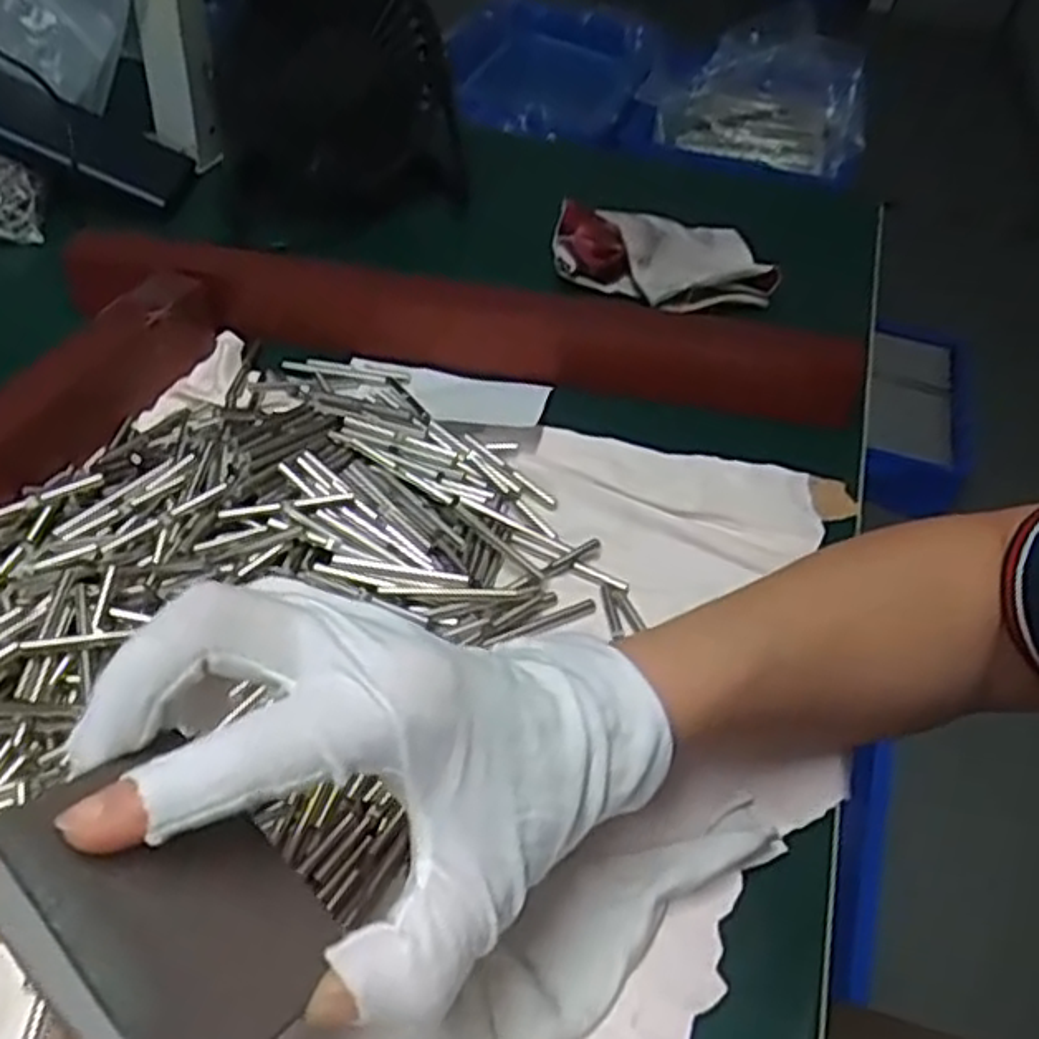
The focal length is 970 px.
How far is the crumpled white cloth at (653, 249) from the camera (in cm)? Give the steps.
Edges: (552, 244), (778, 284)
Physical span ≈ 13.3 cm
Span in pixels = √((778 − 552)² + (284 − 244)²) = 230 px
Distance = focal length × physical span ÷ span in pixels = 970 × 13.3 ÷ 230 = 56.1 cm
